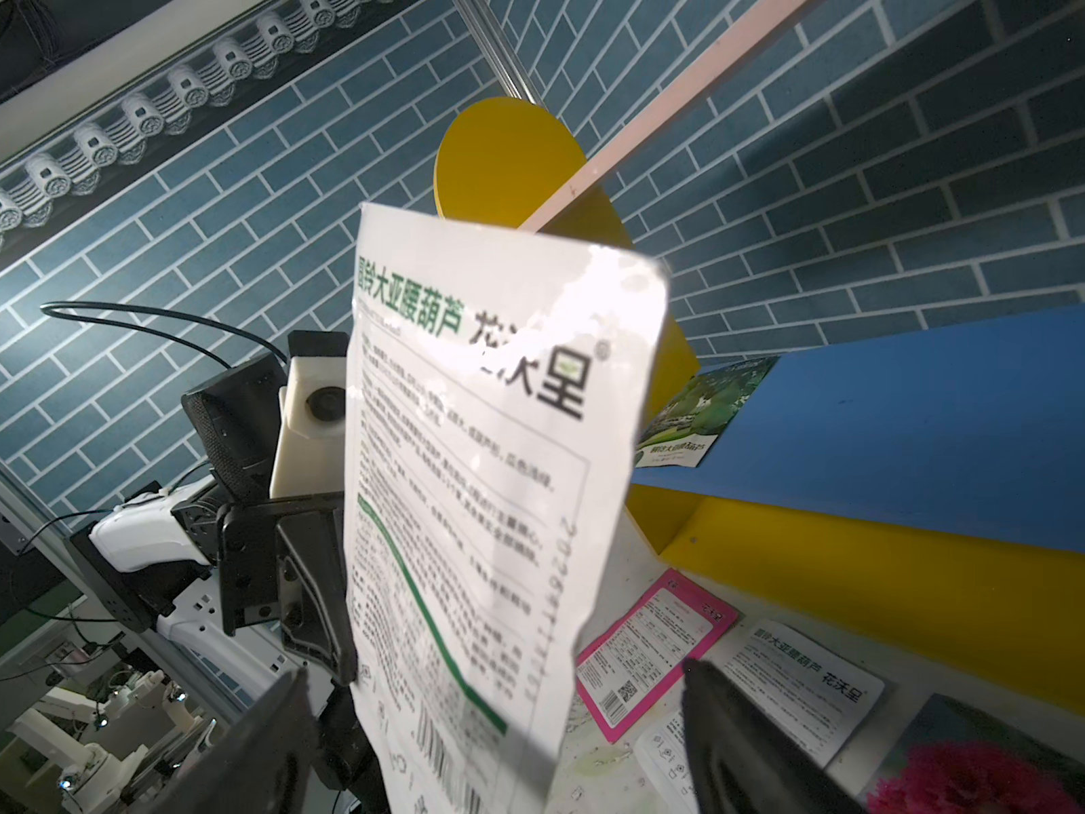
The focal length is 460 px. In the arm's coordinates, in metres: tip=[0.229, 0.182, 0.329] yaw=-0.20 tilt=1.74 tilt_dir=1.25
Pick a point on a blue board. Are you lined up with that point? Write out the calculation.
Blue board: at (964, 428)
Spot straight below the gripper: (487, 683)
Gap right in the image ≈ 0.251 m
Gap up in the image ≈ 0.205 m
Image right, in the arm's axes = (cos(yaw), sin(yaw)) = (cos(-0.20), sin(-0.20)) = (0.980, -0.199)
Image up, in the arm's axes = (-sin(yaw), cos(yaw)) = (0.199, 0.980)
Move = gap right × image right + gap up × image up = 0.251 × (0.980, -0.199) + 0.205 × (0.199, 0.980) = (0.287, 0.151) m
Goal = tip + move = (0.229, 0.182) + (0.287, 0.151) = (0.516, 0.333) m
Length of the move = √(0.287² + 0.151²) = 0.324 m
Lined up (within 0.02 m)? 0.324 ≥ 0.02, so no
